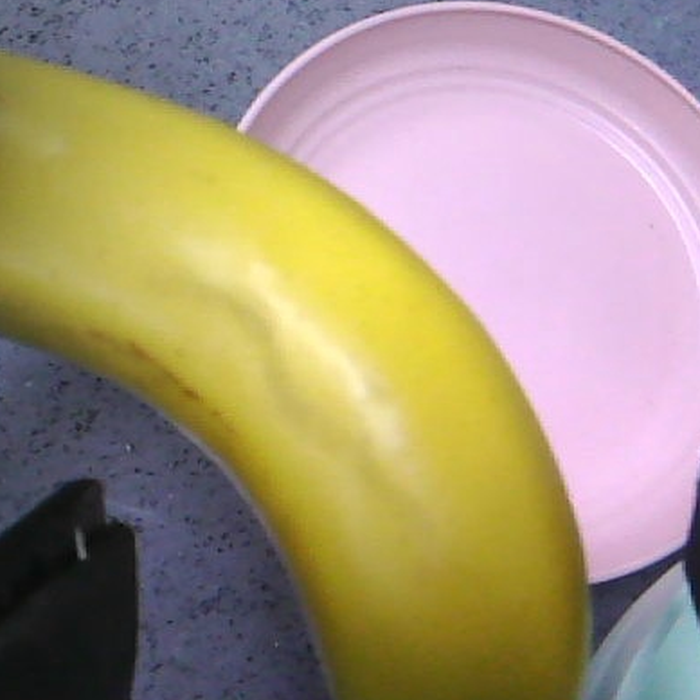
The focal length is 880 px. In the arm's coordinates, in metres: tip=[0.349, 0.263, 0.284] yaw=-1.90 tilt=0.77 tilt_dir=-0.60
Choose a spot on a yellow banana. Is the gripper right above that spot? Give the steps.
Yellow banana: pixel (53, 207)
Spot straight below the gripper: (411, 539)
Error right in the picture ≈ -0.047 m
Error up in the picture ≈ 0.038 m
Picture right, in the arm's axes = (cos(yaw), sin(yaw)) = (cos(-1.90), sin(-1.90)) = (-0.323, -0.946)
Picture up, in the arm's axes = (-sin(yaw), cos(yaw)) = (0.946, -0.323)
Move = error right × picture right + error up × picture up = -0.047 × (-0.323, -0.946) + 0.038 × (0.946, -0.323) = (0.051, 0.032) m
New position = tip + move = (0.349, 0.263) + (0.051, 0.032) = (0.400, 0.295) m
Distance to move = √(0.051² + 0.032²) = 0.060 m
Lined up (within 0.02 m)? 0.060 ≥ 0.02, so no
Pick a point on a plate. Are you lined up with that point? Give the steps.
Plate: pixel (560, 180)
Spot straight below the gripper: (411, 539)
Error right in the picture ≈ 0.098 m
Error up in the picture ≈ 0.144 m
Picture right, in the arm's axes = (cos(yaw), sin(yaw)) = (cos(-1.90), sin(-1.90)) = (-0.323, -0.946)
Picture up, in the arm's axes = (-sin(yaw), cos(yaw)) = (0.946, -0.323)
Move = error right × picture right + error up × picture up = 0.098 × (-0.323, -0.946) + 0.144 × (0.946, -0.323) = (0.105, -0.139) m
New position = tip + move = (0.349, 0.263) + (0.105, -0.139) = (0.454, 0.124) m
Distance to move = √(0.105² + (-0.139)²) = 0.174 m
Lined up (within 0.02 m)? 0.174 ≥ 0.02, so no
